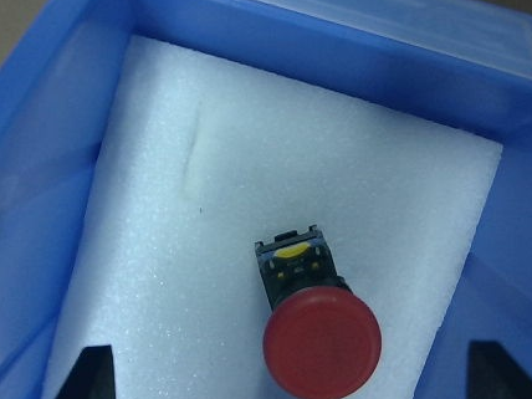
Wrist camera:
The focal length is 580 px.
**Question:** How much do the fingers need to go left or right to get in line with the red cap located at [321, 343]?
**Answer:** 13 mm right.

**Question:** how far ahead along the gripper direction is the red cap located at [321, 343]
**Answer:** 22 mm.

